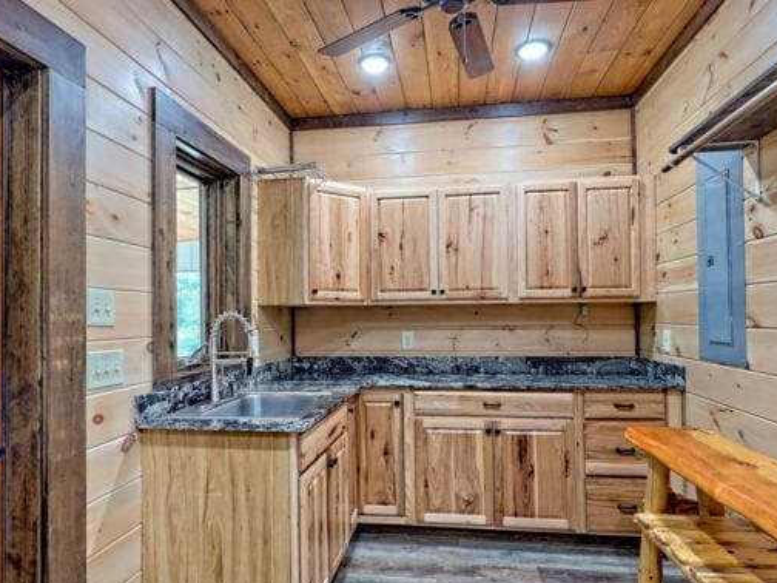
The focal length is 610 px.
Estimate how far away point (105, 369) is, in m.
1.93
